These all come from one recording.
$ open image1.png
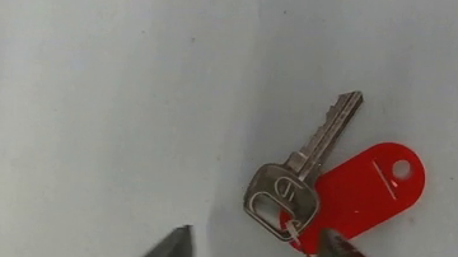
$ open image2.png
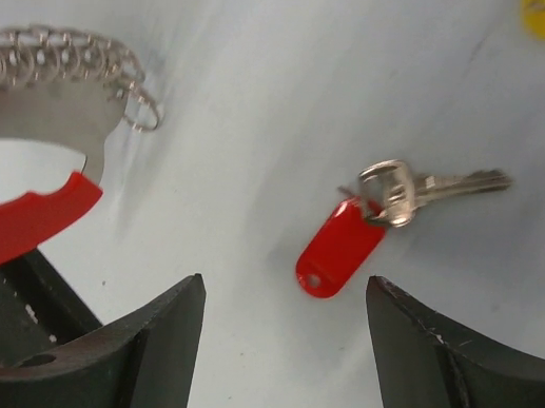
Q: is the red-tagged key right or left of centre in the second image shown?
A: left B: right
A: A: left
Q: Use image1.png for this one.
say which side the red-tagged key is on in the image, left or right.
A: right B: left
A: A: right
